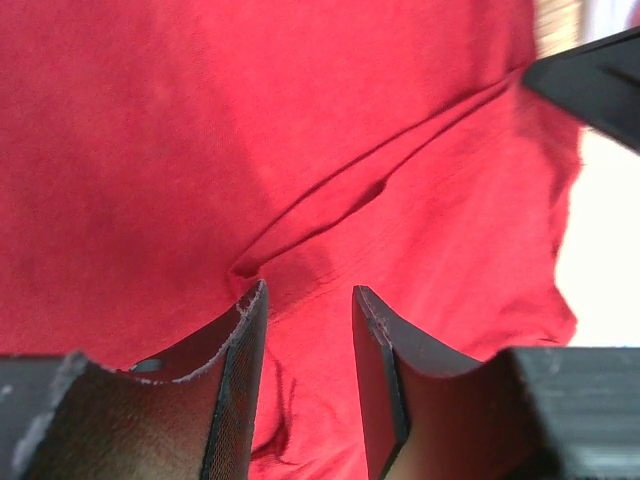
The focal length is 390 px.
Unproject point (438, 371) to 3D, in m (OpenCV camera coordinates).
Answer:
(0.020, 0.022, 0.066)

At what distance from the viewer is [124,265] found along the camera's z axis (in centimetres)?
13.1

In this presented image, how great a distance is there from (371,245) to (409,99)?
67mm

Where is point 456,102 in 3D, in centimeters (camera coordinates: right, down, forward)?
(6.5, -6.7, 18.8)

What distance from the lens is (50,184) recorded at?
115 mm

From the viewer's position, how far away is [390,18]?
6.29 inches

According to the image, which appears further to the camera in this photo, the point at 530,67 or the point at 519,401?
the point at 530,67

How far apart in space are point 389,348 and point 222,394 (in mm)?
36

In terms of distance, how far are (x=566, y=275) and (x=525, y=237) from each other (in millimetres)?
91

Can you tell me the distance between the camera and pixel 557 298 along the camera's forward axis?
0.861 feet

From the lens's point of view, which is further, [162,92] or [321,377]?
[321,377]

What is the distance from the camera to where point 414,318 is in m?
0.21

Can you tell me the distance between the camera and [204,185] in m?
0.14

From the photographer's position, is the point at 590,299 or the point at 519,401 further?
the point at 590,299

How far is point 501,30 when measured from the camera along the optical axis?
7.30 inches

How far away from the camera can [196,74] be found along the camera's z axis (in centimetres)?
12.8

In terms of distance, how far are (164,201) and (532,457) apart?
126 millimetres

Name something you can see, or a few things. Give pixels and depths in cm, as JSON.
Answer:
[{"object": "cloth", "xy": [300, 231], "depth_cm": 15.9}]
